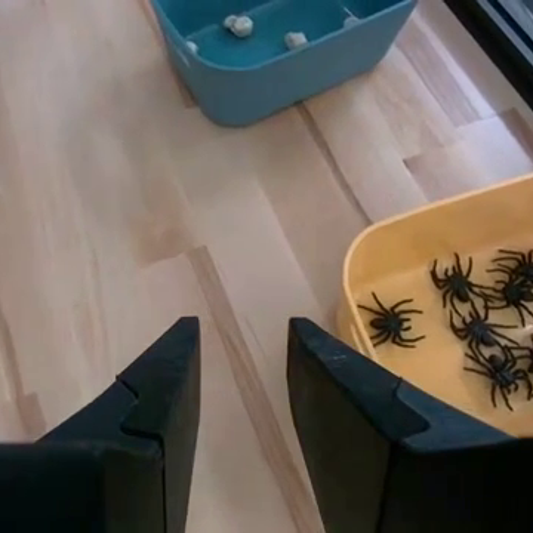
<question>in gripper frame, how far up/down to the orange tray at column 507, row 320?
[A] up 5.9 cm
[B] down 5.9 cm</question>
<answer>B</answer>
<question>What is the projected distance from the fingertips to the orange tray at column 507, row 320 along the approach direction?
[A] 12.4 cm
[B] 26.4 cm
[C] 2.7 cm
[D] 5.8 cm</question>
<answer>A</answer>
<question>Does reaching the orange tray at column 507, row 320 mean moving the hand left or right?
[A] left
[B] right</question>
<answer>B</answer>
